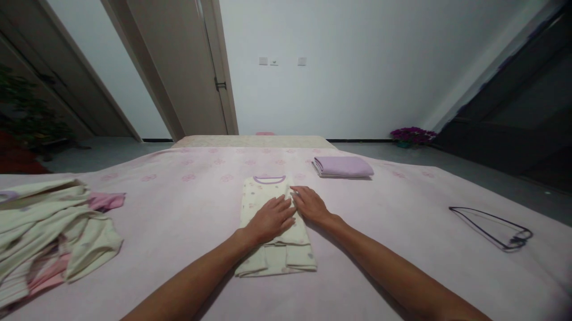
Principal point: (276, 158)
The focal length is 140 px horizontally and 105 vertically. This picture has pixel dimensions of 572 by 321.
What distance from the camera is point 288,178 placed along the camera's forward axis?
55.8cm

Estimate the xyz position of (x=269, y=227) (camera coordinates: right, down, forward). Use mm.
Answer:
(-17, 208, 317)

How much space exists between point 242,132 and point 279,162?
1373 millimetres

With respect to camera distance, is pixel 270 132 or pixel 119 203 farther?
pixel 270 132

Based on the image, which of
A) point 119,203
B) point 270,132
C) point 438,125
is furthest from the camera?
point 438,125

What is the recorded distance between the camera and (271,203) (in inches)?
15.72

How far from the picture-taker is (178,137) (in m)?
1.945

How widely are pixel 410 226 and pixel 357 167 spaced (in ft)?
0.909

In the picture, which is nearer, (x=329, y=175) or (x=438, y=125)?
(x=329, y=175)

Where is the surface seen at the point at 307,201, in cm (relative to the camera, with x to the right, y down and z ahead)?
(8.2, 15.4, 37.5)

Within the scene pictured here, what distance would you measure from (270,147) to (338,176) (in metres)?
0.442

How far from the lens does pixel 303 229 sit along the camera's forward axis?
360 mm

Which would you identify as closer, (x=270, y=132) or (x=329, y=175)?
(x=329, y=175)

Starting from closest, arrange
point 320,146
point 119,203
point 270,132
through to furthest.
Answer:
point 119,203
point 320,146
point 270,132

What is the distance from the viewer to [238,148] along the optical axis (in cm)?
82.9

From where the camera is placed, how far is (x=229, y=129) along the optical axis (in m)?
2.010

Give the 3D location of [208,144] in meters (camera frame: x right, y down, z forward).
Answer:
(-0.426, -0.113, 0.867)

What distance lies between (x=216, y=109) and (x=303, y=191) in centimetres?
200.4

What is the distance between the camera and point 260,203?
16.76 inches

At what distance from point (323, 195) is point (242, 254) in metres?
0.308

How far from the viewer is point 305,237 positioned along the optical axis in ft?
1.101

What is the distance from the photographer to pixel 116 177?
55.6cm

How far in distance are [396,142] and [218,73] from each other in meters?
2.758
